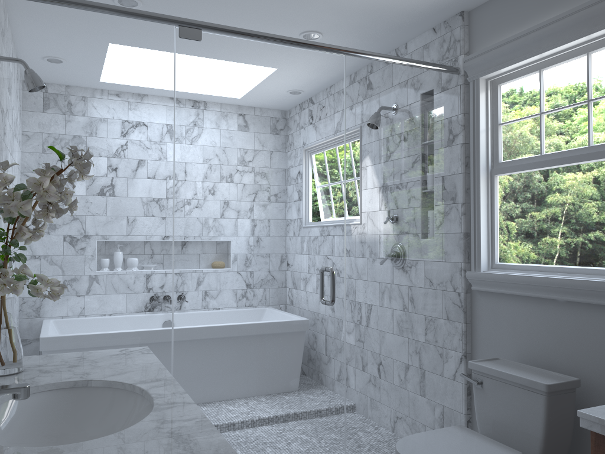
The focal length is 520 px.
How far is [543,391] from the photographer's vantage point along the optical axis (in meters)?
2.08

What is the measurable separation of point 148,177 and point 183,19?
4.55 m

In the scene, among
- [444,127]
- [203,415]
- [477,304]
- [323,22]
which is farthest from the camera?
[444,127]

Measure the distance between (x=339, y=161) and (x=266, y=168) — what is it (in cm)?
102

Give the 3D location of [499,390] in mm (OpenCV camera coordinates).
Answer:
(861, 714, 2290)

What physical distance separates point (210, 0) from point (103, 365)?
6.35ft

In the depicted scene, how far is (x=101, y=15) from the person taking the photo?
6.07 meters

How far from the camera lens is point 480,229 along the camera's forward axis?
273 cm

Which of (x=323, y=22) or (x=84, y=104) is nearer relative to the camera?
(x=323, y=22)

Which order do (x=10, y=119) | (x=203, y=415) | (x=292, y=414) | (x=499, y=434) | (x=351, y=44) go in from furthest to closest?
(x=10, y=119) > (x=292, y=414) > (x=351, y=44) > (x=499, y=434) > (x=203, y=415)

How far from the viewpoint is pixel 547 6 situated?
2405 millimetres

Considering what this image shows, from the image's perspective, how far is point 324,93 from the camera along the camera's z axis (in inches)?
286

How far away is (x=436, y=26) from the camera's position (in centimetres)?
305

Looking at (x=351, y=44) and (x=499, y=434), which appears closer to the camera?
(x=499, y=434)

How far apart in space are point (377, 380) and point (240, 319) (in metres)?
1.75

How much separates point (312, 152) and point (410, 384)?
10.9 ft

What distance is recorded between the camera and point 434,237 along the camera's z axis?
575cm

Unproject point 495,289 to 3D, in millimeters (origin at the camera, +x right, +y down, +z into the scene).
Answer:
(968, 316, 2630)

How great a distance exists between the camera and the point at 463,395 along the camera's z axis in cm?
281

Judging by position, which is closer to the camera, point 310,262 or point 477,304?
point 477,304

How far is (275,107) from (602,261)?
31.4 feet

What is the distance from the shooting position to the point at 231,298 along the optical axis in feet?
20.3

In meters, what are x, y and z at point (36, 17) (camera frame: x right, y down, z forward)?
(-3.05, -2.40, 6.02)
